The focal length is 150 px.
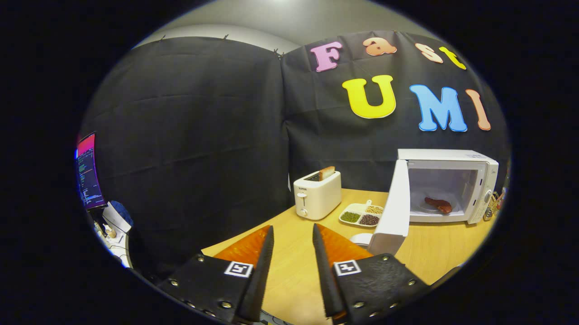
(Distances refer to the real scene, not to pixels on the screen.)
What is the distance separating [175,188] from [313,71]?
1176 mm

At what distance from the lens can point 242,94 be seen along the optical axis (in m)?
0.727

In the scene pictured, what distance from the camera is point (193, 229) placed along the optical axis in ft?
1.908

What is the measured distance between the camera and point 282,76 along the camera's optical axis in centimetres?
91.8

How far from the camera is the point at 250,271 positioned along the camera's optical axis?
0.061 metres

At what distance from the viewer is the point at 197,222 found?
1.980 ft

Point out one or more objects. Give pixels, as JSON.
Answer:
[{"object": "table", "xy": [290, 279]}, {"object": "open microwave", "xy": [446, 185]}]

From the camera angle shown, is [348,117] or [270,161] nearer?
[348,117]

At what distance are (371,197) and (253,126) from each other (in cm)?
76.7

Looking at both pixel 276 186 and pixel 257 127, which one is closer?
pixel 257 127

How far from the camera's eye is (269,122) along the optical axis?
0.885 metres

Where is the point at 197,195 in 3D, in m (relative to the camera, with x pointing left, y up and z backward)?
(0.476, -0.154, -0.611)

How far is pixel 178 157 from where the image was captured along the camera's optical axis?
0.533 m

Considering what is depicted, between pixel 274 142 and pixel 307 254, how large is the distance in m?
0.765

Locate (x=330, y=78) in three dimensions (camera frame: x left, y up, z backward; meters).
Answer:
(-0.237, 0.676, -0.780)

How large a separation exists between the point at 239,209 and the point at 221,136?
479mm

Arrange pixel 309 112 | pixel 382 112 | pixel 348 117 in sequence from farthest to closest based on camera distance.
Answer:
pixel 309 112, pixel 348 117, pixel 382 112

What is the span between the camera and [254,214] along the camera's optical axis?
33.70 inches
